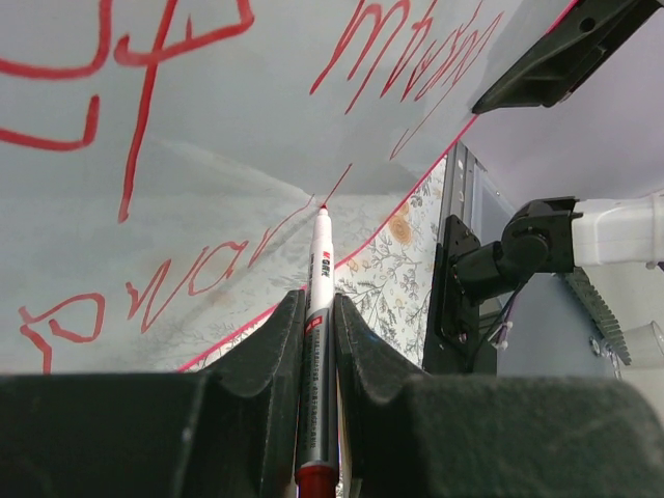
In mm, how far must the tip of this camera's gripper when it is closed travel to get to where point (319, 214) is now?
51

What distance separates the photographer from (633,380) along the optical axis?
0.789 m

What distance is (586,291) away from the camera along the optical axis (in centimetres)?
80.9

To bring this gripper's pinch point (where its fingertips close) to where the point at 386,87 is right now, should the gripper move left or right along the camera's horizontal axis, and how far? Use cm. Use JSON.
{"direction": "right", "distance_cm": 2.3}

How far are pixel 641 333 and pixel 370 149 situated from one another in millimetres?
836

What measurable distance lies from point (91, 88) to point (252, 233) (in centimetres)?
9.7

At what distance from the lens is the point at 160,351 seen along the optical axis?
18.8cm

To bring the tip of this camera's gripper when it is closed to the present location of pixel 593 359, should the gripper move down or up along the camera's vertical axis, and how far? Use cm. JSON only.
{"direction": "down", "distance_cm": 17.7}

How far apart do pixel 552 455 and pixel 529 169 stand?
2.524 feet

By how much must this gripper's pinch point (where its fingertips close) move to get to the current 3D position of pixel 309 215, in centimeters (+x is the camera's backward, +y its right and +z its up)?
(-4.1, -0.5, 3.6)

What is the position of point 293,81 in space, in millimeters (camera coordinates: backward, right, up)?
(-99, -8, 42)

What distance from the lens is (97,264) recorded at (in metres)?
0.098

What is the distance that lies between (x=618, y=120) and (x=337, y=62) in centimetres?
68.0

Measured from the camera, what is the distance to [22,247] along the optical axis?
0.251ft

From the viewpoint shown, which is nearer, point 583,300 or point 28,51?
point 28,51

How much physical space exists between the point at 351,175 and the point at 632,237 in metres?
0.329

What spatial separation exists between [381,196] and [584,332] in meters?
0.682

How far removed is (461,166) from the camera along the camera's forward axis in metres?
0.668

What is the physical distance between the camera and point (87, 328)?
119 millimetres

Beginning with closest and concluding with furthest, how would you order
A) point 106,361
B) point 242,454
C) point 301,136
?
point 242,454, point 301,136, point 106,361

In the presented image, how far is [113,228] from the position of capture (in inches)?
3.63

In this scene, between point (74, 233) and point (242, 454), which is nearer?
point (242, 454)

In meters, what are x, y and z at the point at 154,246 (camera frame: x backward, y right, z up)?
(-0.111, -0.046, 0.002)

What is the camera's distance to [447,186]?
60.4cm

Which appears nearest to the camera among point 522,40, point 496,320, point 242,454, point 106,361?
point 242,454

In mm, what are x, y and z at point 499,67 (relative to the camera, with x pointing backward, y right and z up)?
(-243, 106, 111)

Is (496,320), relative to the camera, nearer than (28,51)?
No
